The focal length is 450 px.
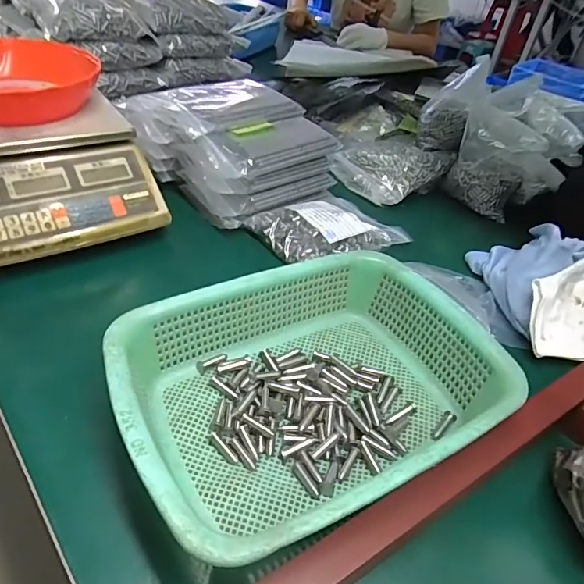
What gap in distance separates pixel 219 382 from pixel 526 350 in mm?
324

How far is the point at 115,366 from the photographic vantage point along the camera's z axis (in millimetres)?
321

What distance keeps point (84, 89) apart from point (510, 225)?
24.20 inches

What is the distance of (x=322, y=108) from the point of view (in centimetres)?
86.6

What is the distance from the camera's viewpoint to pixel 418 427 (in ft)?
1.288

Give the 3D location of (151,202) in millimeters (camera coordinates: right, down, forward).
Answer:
(-174, -110, 557)

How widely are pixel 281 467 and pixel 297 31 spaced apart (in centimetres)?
133.5

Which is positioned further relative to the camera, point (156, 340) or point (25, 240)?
point (25, 240)

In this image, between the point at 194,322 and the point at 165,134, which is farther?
the point at 165,134

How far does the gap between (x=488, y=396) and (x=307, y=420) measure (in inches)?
6.00

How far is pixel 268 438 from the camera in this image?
37.0 cm

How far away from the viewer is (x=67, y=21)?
72.4cm

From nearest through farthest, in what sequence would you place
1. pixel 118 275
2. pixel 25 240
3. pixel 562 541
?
pixel 562 541 < pixel 25 240 < pixel 118 275

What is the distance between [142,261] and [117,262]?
0.102 feet

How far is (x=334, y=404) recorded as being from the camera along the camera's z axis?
0.392 metres

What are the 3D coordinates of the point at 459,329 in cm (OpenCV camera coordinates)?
(14.9, 3.4, 40.0)

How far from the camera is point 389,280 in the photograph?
461mm

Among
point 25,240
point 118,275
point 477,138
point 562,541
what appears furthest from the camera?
point 477,138

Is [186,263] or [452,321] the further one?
[186,263]

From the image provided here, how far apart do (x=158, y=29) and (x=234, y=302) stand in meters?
0.646

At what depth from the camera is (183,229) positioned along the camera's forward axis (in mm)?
599

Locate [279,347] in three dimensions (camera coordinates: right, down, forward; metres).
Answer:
(-0.013, 0.055, 0.449)

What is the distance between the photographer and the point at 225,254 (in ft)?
2.041
